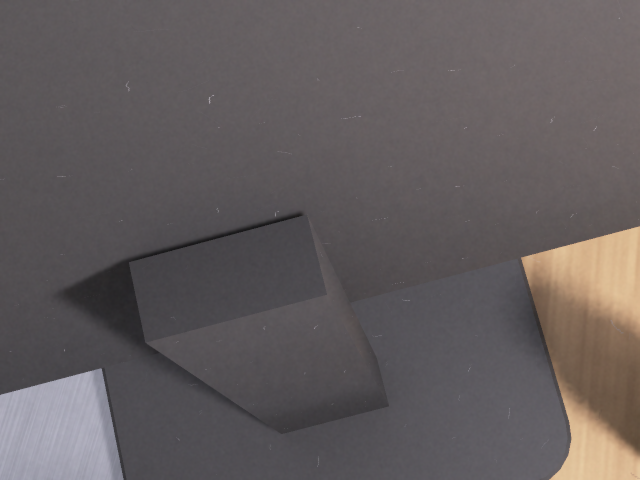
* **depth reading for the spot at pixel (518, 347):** 632 mm
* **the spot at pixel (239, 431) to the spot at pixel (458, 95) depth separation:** 319 mm
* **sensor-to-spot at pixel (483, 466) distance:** 620 mm
